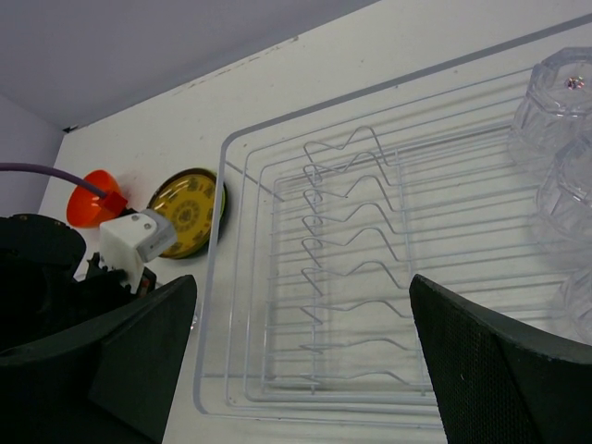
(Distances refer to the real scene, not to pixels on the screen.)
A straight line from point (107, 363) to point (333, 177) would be 0.43 m long.
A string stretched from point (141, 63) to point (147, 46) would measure 0.05 m.
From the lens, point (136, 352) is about 0.10 m away.
